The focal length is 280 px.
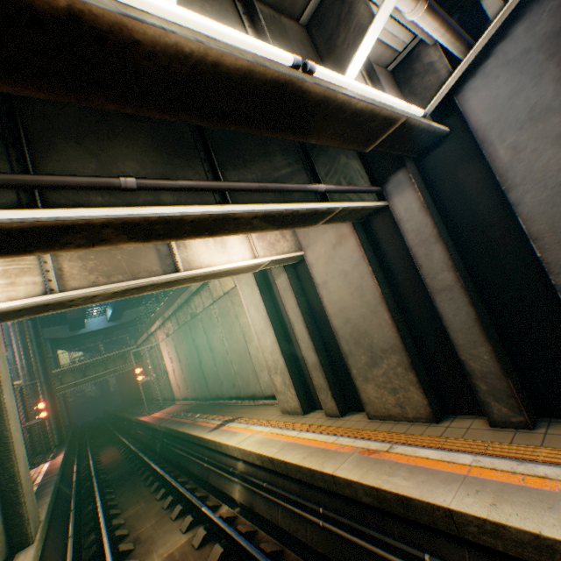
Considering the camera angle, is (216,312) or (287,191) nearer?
(287,191)

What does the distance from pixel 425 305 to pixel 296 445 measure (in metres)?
4.26

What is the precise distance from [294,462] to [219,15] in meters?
6.91

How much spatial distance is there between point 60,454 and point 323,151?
939 inches

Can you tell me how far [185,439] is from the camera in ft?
40.0

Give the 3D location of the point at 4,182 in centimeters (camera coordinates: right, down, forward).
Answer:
(-201, -71, 204)

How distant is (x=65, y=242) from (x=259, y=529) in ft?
22.6

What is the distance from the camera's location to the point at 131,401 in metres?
40.6

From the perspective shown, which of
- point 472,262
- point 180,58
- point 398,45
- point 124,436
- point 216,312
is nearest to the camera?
point 180,58

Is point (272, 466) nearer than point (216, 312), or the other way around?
point (272, 466)

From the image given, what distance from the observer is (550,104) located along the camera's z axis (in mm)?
3365

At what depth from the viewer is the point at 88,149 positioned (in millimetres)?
2777

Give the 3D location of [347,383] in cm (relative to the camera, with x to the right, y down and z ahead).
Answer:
(173, 265, 722)

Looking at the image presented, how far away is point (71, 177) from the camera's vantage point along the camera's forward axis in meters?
2.29

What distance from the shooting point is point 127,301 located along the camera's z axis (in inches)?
1638

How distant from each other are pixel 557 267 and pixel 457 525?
3.39 metres

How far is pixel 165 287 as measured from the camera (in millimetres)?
5348

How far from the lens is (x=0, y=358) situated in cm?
752

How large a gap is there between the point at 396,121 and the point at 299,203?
1.63 meters

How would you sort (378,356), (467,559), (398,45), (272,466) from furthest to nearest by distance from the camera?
(272,466) → (378,356) → (398,45) → (467,559)

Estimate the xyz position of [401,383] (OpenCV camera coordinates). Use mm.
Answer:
(2429, 2061, 5613)

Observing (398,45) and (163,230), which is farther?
(398,45)

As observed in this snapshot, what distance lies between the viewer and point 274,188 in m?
3.62
